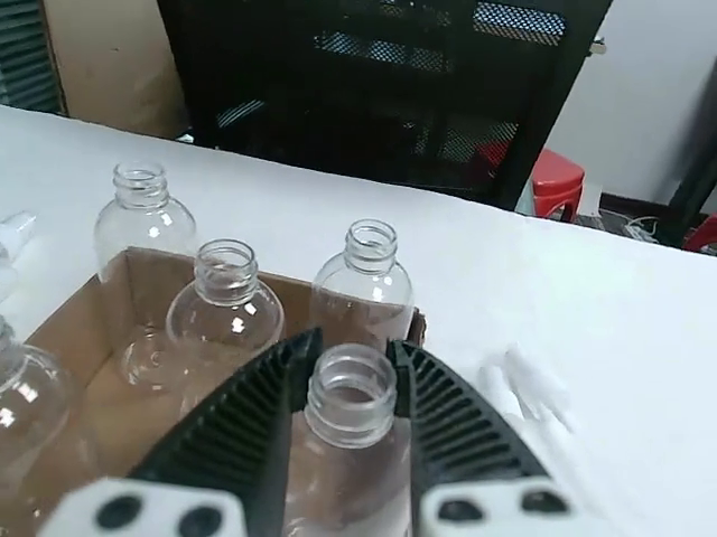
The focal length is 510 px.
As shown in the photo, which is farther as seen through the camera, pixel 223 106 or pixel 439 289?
pixel 223 106

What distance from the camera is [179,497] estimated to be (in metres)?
0.075

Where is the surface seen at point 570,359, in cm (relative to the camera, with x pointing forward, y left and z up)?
(36.2, -15.5, -6.9)

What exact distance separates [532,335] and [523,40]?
30.3 centimetres

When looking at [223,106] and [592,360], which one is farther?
[223,106]

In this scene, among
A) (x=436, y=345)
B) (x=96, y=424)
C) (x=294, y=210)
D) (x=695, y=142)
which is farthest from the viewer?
(x=695, y=142)

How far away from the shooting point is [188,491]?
0.251ft

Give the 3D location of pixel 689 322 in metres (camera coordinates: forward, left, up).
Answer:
(0.412, -0.272, -0.049)

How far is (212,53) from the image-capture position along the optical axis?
1.922 ft

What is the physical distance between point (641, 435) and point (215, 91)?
0.554m

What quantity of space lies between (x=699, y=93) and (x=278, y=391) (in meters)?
2.095

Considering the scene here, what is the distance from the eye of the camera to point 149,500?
74 millimetres

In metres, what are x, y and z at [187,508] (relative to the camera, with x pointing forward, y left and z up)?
(0.074, 0.024, -0.036)

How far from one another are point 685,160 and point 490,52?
1709mm

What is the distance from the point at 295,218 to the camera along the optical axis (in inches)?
18.28

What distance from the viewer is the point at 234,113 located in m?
0.628

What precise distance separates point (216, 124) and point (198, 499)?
24.59 inches

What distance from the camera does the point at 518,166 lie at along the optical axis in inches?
22.66

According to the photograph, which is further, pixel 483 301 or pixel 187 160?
pixel 187 160

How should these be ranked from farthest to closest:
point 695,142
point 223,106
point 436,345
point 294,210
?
1. point 695,142
2. point 223,106
3. point 294,210
4. point 436,345

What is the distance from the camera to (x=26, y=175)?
46.9 cm

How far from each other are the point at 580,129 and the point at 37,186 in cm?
186.6

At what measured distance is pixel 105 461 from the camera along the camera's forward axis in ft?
0.815
